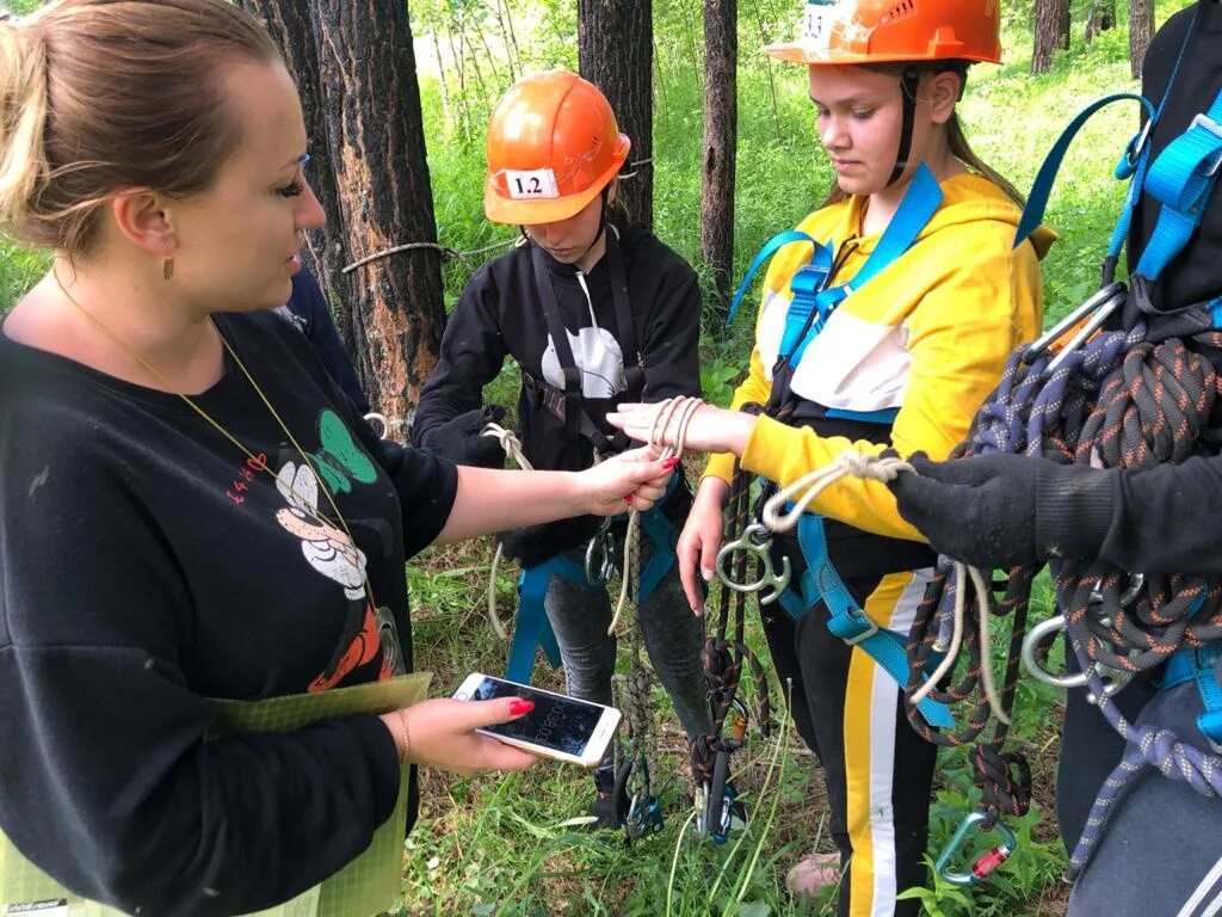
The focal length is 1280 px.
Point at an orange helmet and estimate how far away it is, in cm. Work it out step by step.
Position in the image: (550, 149)
Edges: (507, 221), (590, 82)
Size in the image = √((590 - 507)² + (221 - 82)²) = 162 px
Real size ≈ 21.4 cm
Distance from the camera = focal length · real size / size in the image = 1280 · 21.4 / 162 = 169.1 cm
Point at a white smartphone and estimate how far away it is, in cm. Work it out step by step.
Position in the image: (548, 720)
Edges: (457, 690), (608, 743)
Size in the image = √((608 - 457)² + (743 - 690)²) = 160 px
Real size ≈ 16.0 cm
Distance from the camera = focal length · real size / size in the image = 1280 · 16.0 / 160 = 128.0 cm
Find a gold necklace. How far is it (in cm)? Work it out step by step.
Position in the image: (220, 428)
Edges: (51, 266), (376, 607)
Size in the image = √((376 - 51)² + (607 - 266)²) = 471 px
Real size ≈ 39.1 cm
Distance from the camera = focal length · real size / size in the image = 1280 · 39.1 / 471 = 106.3 cm
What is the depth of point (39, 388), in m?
0.993
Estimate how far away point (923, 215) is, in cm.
132.7
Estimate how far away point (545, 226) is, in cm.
171.0
